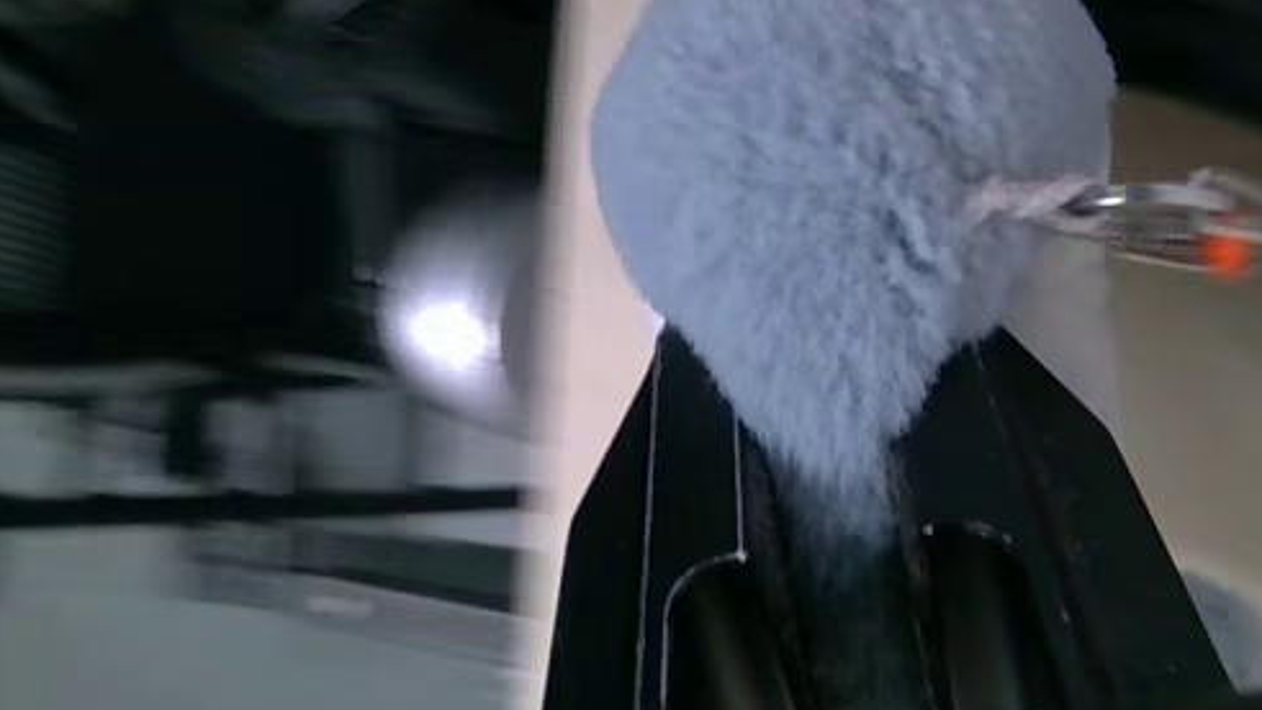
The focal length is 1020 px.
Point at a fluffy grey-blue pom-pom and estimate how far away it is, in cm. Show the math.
Location: (880, 52)
Edges: (629, 51), (1014, 283)
Apparent size = √((1014 - 629)² + (283 - 51)²) = 449 px
True size ≈ 3.3 cm
Distance = focal length × true size / apparent size = 1020 × 3.3 / 449 = 7.5 cm
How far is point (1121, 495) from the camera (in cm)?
6.6
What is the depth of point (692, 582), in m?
0.062
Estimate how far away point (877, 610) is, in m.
0.066
